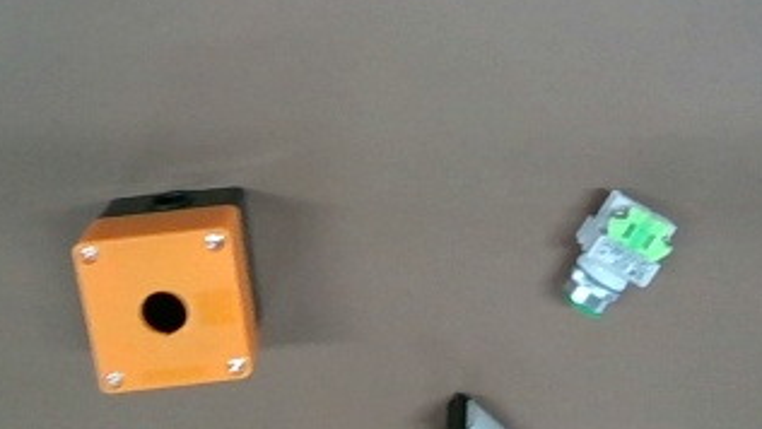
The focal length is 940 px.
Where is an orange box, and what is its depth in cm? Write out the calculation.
Pixel: (162, 263)
Endpoints: (154, 196), (177, 383)
Apparent size = √((177 - 154)² + (383 - 196)²) = 188 px
Actual size ≈ 9.2 cm
Distance from the camera = focal length · actual size / apparent size = 940 · 9.2 / 188 = 46.0 cm
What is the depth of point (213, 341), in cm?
43.7
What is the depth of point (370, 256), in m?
0.50
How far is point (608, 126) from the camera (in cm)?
49.0
